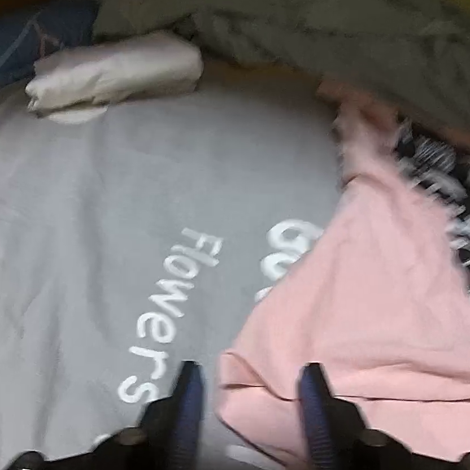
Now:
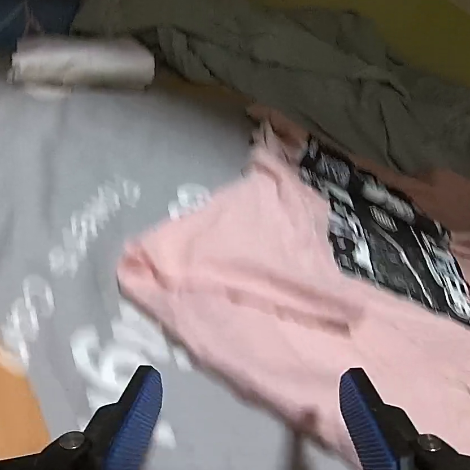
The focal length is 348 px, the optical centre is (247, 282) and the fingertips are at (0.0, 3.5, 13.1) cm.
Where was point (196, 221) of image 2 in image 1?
[304, 286]
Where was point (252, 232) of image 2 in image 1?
[377, 285]
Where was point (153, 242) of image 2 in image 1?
[256, 337]
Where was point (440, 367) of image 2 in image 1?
out of view
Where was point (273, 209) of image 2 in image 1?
[393, 239]
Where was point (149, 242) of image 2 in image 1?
[252, 338]
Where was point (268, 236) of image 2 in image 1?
[396, 285]
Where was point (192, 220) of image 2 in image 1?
[299, 285]
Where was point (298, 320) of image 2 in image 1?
[444, 405]
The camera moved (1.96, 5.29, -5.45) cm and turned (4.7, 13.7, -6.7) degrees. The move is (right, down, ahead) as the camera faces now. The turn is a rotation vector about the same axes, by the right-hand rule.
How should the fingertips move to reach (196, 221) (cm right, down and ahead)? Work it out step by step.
Same point in image 1: (304, 286)
Lens distortion: small
With the camera's turn undone = (304, 286) rotated by (-4.7, -13.7, 6.7) degrees = (218, 316)
Shift in y = 316 - 221 = 95 px
Pixels from centre = 316 - 282 = 34 px
Depth = (focal length × move down - pixels from centre × move ahead) / shift = (348 × 5.29 - 34 × (-5.45)) / 95 = (1840.92 - (-185.3)) / 95 = 2026.22 / 95 = 21.3 cm
Right of the camera = (x - centre x) × depth / focal length = (196 - 247) × 21.3 / 348 = -3.1 cm
Down from the camera = (y - centre y) × depth / focal length = (221 - 282) × 21.3 / 348 = -3.7 cm
Offset = (right, down, depth) - fingertips = (-3.1, -3.7, 21.3) - (0.0, 3.5, 13.1) = (-3.1, -7.2, 8.2) cm
If I closed now, would that point be between the fingertips? no
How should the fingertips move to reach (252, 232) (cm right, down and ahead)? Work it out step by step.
Same point in image 1: (377, 285)
Lens distortion: small
With the camera's turn undone = (377, 285) rotated by (-4.7, -13.7, 6.7) degrees = (286, 322)
Shift in y = 322 - 232 = 90 px
Pixels from centre = 322 - 282 = 40 px
Depth = (focal length × move down - pixels from centre × move ahead) / shift = (348 × 5.29 - 40 × (-5.45)) / 90 = (1840.92 - (-218)) / 90 = 2058.92 / 90 = 22.9 cm
Right of the camera = (x - centre x) × depth / focal length = (252 - 247) × 22.9 / 348 = 0.3 cm
Down from the camera = (y - centre y) × depth / focal length = (232 - 282) × 22.9 / 348 = -3.3 cm
Offset = (right, down, depth) - fingertips = (0.3, -3.3, 22.9) - (0.0, 3.5, 13.1) = (0.3, -6.8, 9.8) cm
If I closed now, would that point be between the fingertips? no
